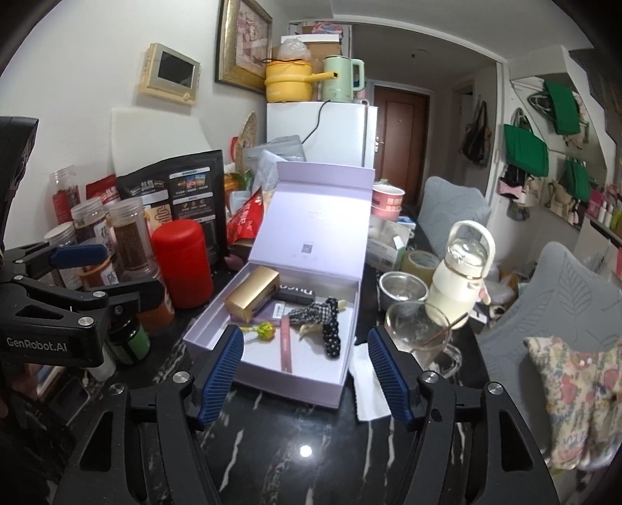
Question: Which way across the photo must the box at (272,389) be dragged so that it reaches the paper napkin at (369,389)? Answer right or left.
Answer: Right.

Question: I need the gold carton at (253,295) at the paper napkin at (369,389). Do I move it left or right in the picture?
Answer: Right.

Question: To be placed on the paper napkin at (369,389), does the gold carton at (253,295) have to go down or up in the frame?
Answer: Down.

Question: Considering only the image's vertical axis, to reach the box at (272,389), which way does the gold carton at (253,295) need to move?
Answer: Down.

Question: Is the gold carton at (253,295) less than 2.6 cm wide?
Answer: No.

